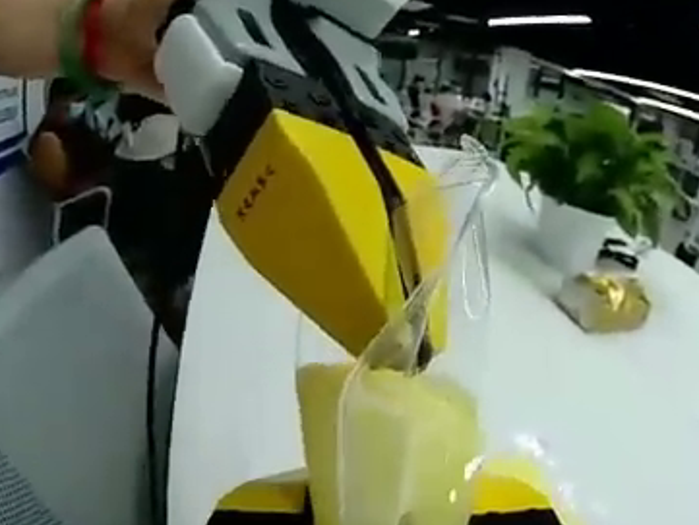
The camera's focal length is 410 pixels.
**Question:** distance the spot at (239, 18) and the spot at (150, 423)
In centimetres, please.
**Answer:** Looks like 33.2 cm.

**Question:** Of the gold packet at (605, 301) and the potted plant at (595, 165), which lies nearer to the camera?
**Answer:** The gold packet.

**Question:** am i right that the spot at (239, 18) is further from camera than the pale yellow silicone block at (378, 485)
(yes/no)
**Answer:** yes

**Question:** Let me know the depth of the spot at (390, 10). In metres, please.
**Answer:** The camera is 0.139 m from the spot at (390, 10).

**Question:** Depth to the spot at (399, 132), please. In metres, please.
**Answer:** I'd estimate 0.122 m.

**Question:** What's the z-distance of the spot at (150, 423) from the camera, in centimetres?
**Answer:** Roughly 31.2 cm.

